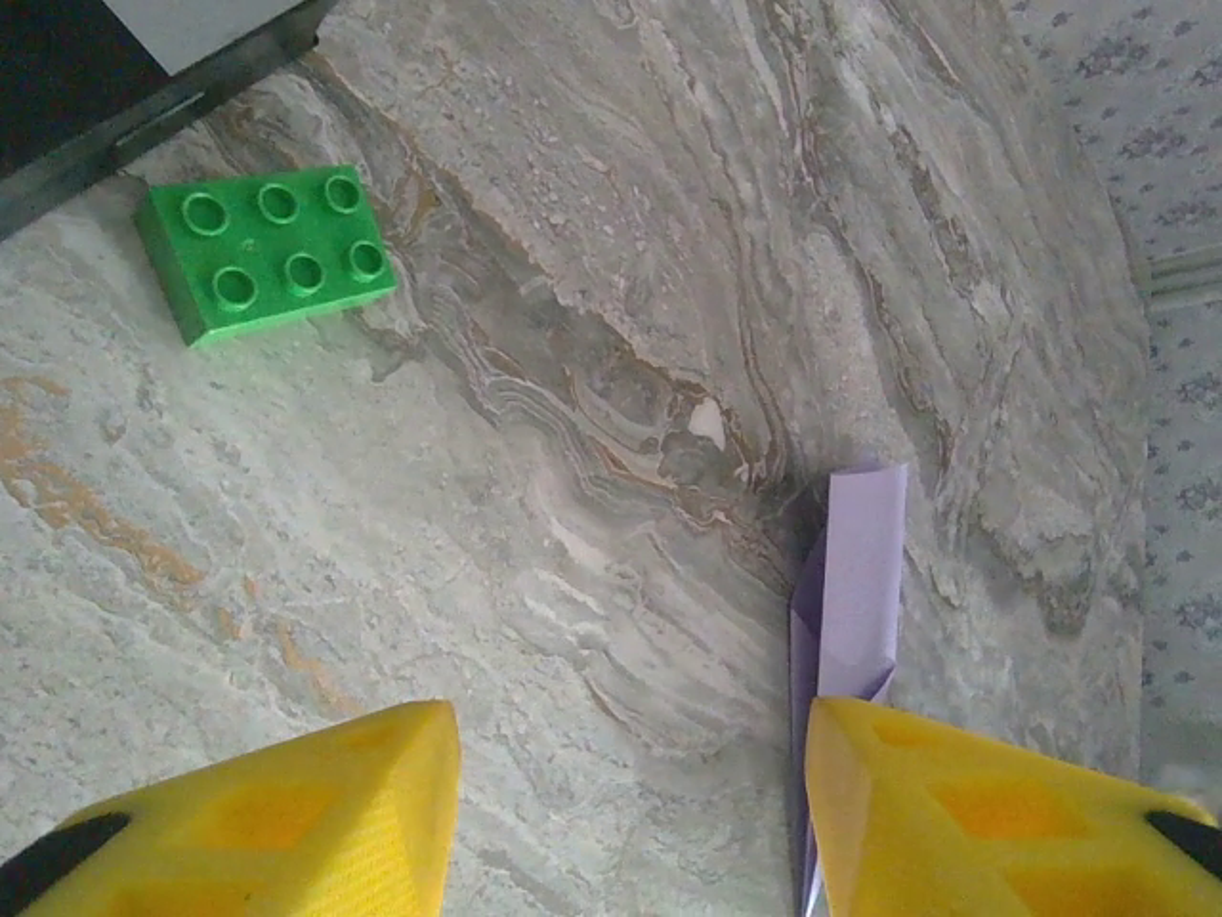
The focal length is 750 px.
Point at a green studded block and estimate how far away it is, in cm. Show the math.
Position in the image: (270, 255)
Edge pixels: (155, 270), (374, 217)
Apparent size = sqrt((374 - 155)^2 + (270 - 217)^2) = 225 px
True size ≈ 5.0 cm
Depth = focal length * true size / apparent size = 750 * 5.0 / 225 = 16.7 cm
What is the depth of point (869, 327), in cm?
38.0
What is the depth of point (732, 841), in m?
0.288
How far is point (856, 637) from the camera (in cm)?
34.2
